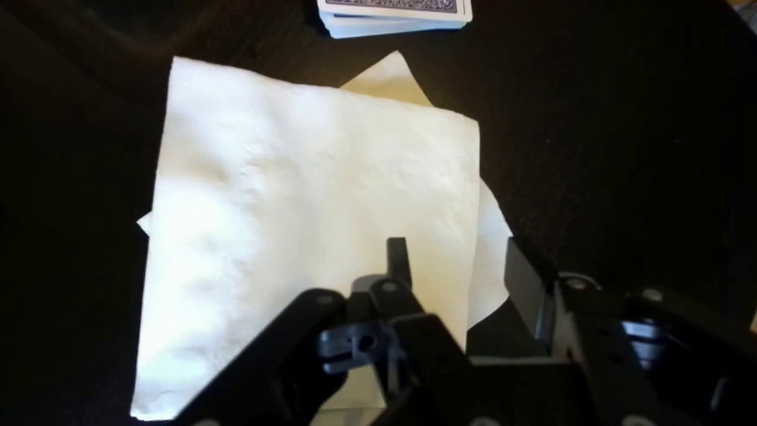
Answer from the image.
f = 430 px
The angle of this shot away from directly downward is 19 degrees.
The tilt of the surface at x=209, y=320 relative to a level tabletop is 19 degrees.
